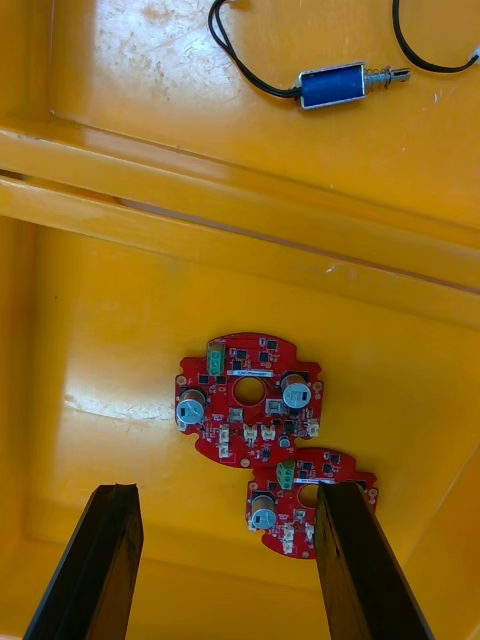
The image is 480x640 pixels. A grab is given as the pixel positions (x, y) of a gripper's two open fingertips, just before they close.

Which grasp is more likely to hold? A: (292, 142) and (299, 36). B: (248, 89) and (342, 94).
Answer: A

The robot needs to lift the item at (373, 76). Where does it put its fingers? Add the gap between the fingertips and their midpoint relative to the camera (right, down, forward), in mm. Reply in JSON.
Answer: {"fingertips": [[321, 134], [325, 40]], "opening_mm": 40, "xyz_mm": [45, -106, 186]}

